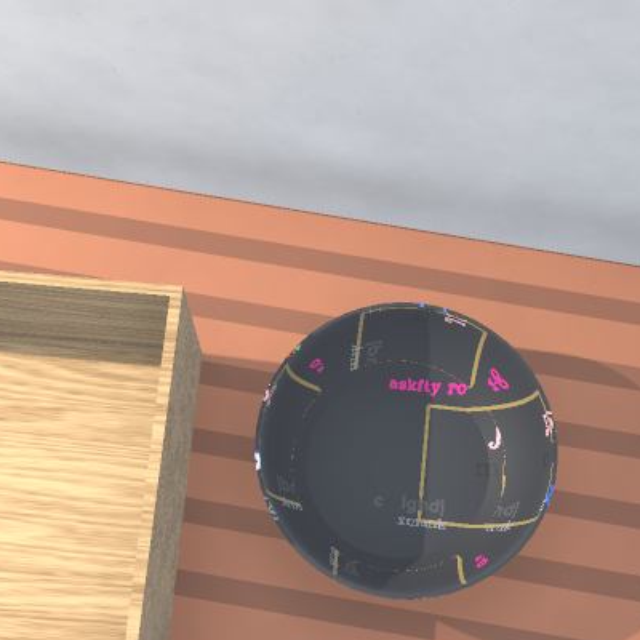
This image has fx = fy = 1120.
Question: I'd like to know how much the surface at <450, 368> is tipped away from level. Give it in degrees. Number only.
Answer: 51

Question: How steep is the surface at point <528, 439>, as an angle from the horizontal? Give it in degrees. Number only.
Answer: 65

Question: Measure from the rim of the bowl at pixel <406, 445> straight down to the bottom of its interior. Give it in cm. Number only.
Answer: 5

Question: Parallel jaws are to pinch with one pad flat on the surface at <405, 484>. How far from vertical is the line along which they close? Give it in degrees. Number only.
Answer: 0

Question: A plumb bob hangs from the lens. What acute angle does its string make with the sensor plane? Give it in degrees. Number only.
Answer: 71

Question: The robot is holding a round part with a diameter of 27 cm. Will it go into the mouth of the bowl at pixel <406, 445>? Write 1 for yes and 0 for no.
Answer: 0

